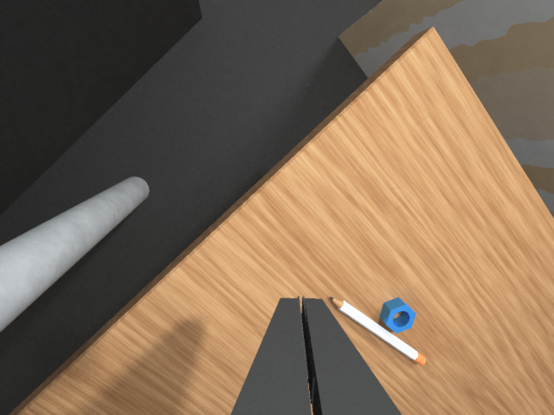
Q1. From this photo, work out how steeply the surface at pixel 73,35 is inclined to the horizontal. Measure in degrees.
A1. roughly 90°

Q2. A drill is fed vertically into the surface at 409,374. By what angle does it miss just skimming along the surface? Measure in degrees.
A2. roughly 90°

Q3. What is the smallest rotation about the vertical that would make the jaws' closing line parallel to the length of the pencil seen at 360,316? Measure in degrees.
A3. roughly 37°

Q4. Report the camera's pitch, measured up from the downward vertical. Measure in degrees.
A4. roughly 16°

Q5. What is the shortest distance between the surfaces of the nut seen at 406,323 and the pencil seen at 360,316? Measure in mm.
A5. roughly 5mm

